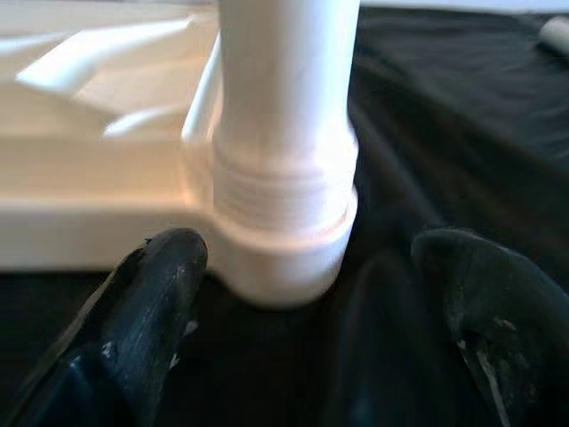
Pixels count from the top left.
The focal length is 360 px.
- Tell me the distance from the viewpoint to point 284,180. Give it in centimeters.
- 9.9 centimeters
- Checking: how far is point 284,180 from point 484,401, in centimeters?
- 6.7 centimeters
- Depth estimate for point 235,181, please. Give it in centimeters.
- 10.5 centimeters
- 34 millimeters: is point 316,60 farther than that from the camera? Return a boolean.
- true
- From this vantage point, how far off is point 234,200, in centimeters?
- 10.9 centimeters
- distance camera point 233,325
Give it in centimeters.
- 12.2 centimeters
